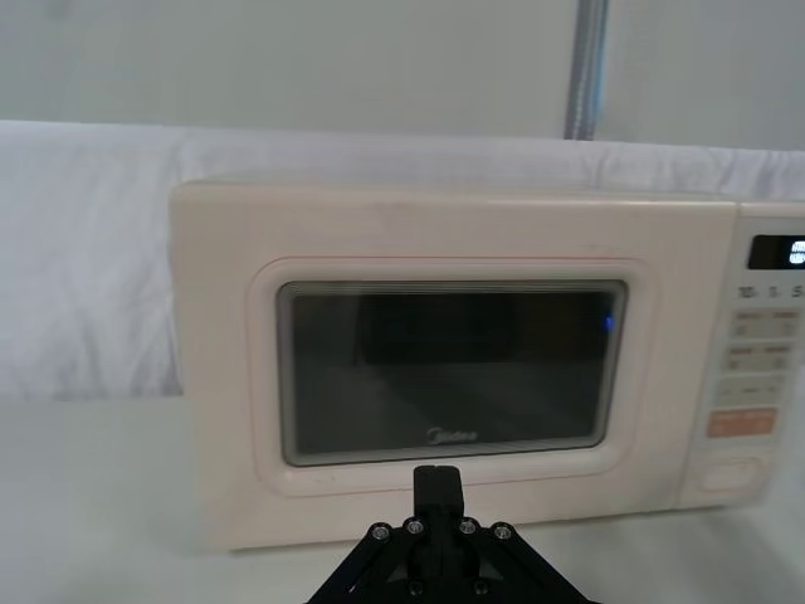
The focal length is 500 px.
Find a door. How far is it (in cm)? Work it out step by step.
Pixel: (440, 365)
Endpoints: (279, 374), (614, 371)
Size in pixels = √((614 - 279)² + (374 - 371)²) = 335 px
True size ≈ 22.7 cm
Distance from the camera = focal length · true size / size in pixels = 500 · 22.7 / 335 = 33.9 cm
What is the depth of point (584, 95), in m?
0.882
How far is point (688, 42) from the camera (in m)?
0.891
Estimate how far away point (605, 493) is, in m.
0.371
